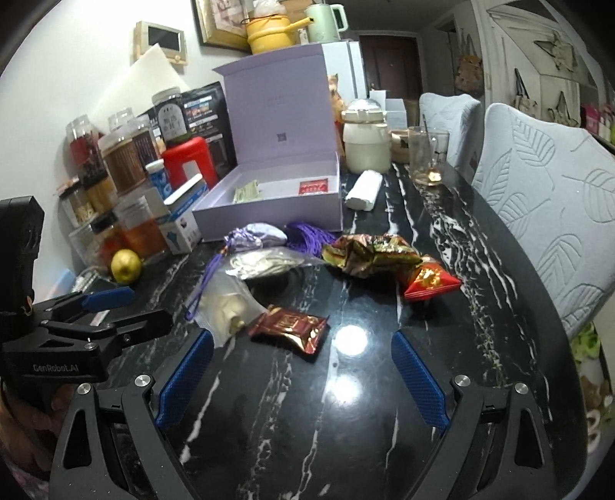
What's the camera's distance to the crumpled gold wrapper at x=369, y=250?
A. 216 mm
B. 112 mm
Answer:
A. 216 mm
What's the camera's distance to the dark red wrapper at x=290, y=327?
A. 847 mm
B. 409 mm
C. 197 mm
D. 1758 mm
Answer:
C. 197 mm
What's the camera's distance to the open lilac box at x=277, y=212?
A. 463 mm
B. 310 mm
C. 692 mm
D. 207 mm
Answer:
B. 310 mm
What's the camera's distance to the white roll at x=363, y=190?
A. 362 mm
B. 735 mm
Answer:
A. 362 mm
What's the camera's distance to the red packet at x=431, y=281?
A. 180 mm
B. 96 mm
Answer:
A. 180 mm
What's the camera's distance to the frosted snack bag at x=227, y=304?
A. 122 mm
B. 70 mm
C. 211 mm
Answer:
C. 211 mm
